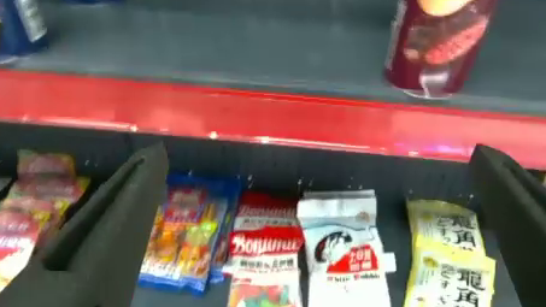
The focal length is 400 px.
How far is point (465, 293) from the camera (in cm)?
62.9
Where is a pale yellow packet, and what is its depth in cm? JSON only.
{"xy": [441, 223], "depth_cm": 73.5}
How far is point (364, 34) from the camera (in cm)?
39.6
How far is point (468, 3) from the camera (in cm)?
25.8
